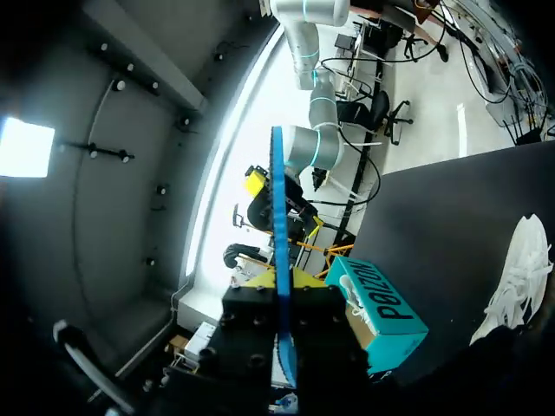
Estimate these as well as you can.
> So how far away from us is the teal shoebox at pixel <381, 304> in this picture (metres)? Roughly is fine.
I'd say 0.32 m.
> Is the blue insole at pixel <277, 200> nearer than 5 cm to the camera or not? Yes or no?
No
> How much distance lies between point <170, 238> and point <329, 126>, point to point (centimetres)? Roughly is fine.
About 371 cm, straight-line.
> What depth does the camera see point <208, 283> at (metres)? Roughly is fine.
It's 3.39 m away.
